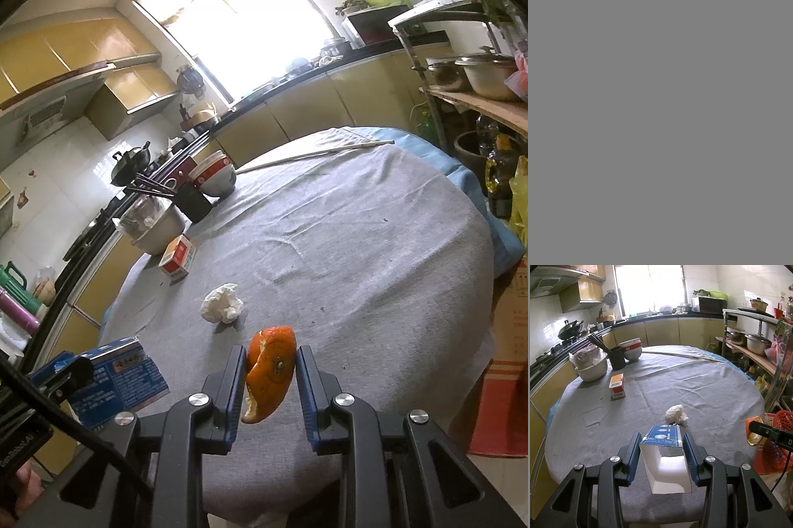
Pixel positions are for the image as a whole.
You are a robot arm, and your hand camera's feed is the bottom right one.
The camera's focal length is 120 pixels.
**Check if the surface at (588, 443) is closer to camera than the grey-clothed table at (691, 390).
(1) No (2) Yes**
(2) Yes

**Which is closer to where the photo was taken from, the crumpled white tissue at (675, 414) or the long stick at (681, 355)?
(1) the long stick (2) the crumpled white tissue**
(2) the crumpled white tissue

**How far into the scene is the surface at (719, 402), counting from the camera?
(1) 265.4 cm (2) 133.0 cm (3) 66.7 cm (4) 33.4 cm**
(4) 33.4 cm

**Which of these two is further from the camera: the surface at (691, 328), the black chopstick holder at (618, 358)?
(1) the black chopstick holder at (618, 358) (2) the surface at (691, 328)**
(2) the surface at (691, 328)

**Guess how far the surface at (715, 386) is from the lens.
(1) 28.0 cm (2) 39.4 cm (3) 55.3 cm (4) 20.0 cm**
(2) 39.4 cm

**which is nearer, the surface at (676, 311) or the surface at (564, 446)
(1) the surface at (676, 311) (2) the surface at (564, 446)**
(2) the surface at (564, 446)

